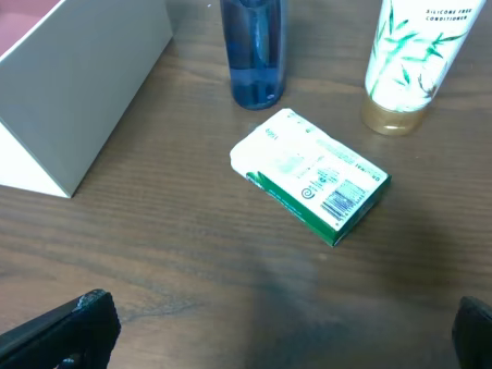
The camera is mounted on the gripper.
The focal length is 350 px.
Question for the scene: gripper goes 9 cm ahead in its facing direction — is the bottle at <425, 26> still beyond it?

Yes

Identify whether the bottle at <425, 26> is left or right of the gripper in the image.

Right

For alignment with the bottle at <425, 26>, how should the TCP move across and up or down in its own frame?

7.9 cm right / 7.5 cm up

